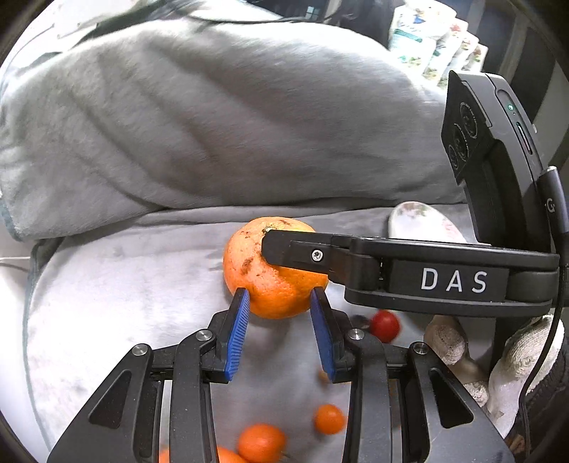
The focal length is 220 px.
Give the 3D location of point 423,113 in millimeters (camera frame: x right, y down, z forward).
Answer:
(148, -126, 162)

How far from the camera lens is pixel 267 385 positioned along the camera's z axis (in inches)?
5.55

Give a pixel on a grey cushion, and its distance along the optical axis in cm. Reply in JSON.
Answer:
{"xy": [213, 125], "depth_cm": 14.1}

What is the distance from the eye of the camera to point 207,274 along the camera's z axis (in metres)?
0.188

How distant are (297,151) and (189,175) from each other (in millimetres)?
97

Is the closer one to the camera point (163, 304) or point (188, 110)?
point (188, 110)

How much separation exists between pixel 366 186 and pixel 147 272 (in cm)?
24.6

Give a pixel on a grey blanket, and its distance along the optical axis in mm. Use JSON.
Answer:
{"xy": [107, 285], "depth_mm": 154}

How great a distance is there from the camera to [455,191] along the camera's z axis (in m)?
0.315

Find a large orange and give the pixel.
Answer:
(274,271)

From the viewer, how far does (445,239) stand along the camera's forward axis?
0.266m

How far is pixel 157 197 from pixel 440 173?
1.237 ft

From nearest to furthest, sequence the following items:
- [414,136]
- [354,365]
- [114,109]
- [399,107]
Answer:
[354,365], [114,109], [399,107], [414,136]

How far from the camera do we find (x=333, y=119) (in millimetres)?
155

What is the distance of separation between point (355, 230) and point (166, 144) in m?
0.224

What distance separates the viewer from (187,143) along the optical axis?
14.8cm

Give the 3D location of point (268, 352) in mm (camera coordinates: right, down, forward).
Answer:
(-9, 93, 158)

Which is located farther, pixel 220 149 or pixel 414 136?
pixel 414 136

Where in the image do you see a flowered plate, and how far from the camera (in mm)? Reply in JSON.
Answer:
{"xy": [423, 221], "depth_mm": 271}

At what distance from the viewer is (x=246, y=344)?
0.159m

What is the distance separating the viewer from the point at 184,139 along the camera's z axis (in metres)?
0.145
